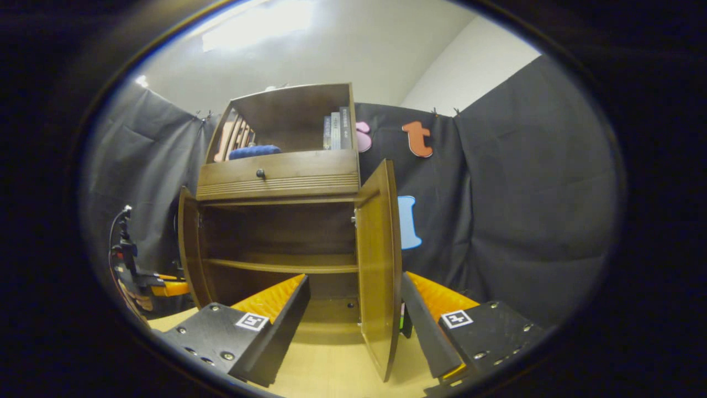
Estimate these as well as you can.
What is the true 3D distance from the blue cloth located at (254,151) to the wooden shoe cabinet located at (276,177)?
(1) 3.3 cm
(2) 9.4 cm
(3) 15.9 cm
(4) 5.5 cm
3
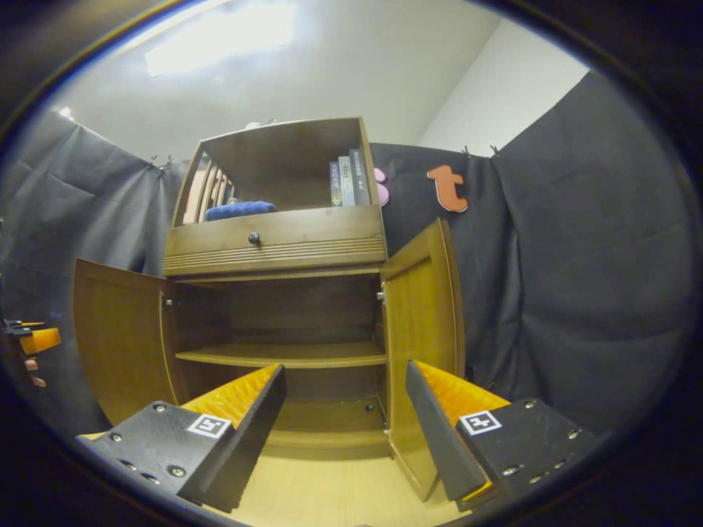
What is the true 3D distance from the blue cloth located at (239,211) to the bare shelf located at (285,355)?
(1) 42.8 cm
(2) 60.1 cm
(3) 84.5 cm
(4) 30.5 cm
1
